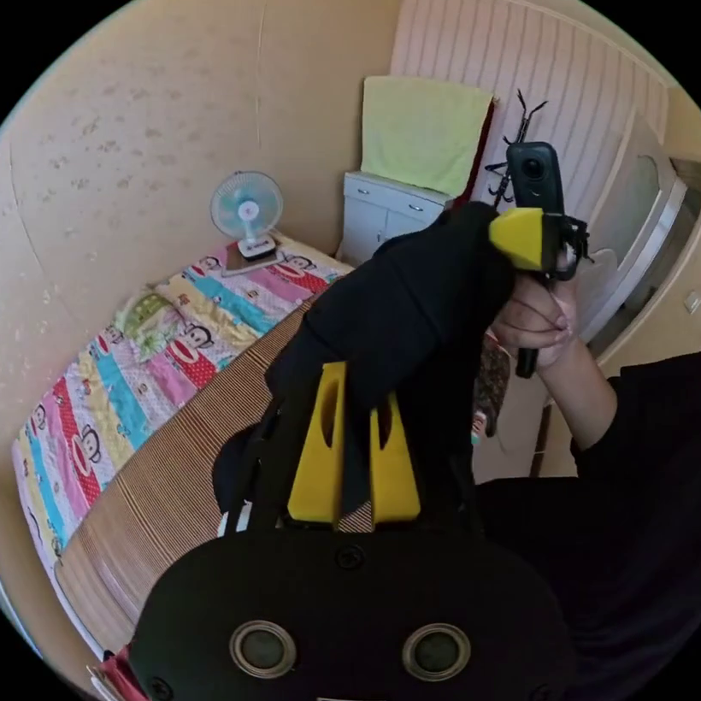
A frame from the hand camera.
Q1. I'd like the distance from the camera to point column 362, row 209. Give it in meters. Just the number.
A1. 2.007

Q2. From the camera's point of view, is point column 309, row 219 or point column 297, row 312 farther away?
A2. point column 309, row 219

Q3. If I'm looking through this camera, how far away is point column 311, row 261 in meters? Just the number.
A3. 1.340

